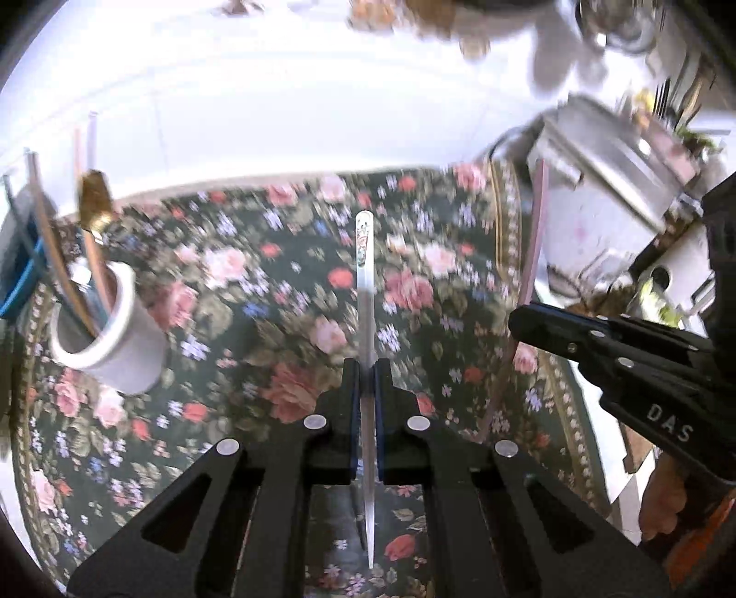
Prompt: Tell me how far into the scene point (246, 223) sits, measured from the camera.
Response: approx. 322 millimetres

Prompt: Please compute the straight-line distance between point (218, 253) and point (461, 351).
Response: approx. 289 millimetres

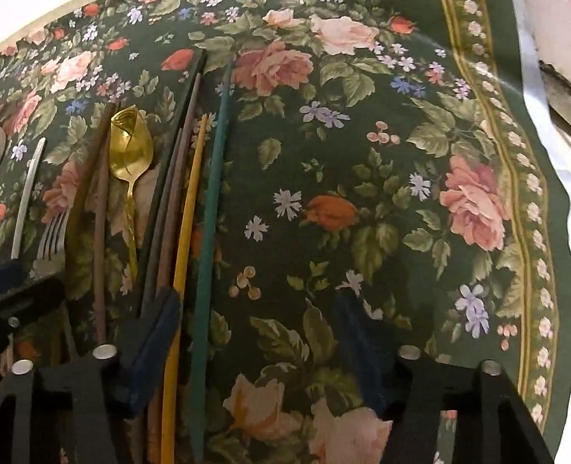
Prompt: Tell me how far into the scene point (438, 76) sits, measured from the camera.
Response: approx. 179 millimetres

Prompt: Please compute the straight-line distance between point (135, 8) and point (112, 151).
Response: approx. 210 millimetres

